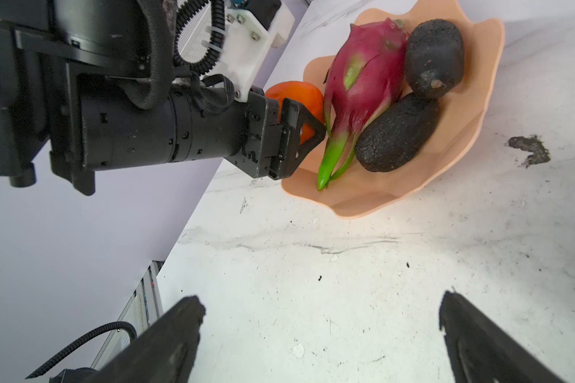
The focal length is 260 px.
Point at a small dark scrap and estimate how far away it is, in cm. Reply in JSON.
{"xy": [531, 146], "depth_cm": 21.1}
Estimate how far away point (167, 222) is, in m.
0.58
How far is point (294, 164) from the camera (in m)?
0.23
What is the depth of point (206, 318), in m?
0.38
